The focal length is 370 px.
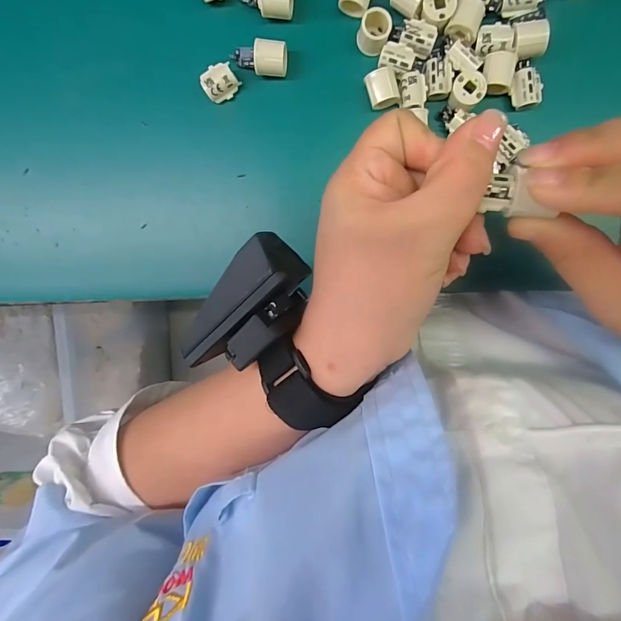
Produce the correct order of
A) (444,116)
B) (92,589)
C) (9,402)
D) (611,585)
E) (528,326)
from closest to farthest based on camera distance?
(611,585) < (92,589) < (444,116) < (528,326) < (9,402)

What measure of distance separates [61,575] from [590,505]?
8.50 inches

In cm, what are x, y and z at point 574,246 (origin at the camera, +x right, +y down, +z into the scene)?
(10.7, -2.6, 14.1)

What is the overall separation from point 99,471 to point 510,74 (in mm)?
343

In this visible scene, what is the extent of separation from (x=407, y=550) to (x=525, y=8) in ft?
0.969

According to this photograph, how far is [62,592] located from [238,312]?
134 millimetres

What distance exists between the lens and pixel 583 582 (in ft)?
0.412

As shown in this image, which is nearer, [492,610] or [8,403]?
[492,610]

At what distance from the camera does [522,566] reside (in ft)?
0.431

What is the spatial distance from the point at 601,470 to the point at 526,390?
0.041m

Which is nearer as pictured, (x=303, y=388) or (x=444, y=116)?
(x=303, y=388)

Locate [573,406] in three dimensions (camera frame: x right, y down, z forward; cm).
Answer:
(11.9, 4.3, 16.3)

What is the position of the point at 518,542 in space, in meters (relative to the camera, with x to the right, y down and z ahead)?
(0.075, 0.082, 0.134)

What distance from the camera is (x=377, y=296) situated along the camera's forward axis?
0.478 ft

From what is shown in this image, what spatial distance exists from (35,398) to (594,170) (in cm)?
92.7

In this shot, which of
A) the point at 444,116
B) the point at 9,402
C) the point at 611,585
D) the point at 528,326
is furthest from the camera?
the point at 9,402

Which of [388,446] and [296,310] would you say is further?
[296,310]

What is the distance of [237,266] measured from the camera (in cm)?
17.5

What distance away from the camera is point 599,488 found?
136 mm

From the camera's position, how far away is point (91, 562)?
0.179 m

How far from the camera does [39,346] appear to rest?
85.7cm

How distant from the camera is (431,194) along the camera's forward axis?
5.21 inches

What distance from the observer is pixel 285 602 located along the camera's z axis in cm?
12.2
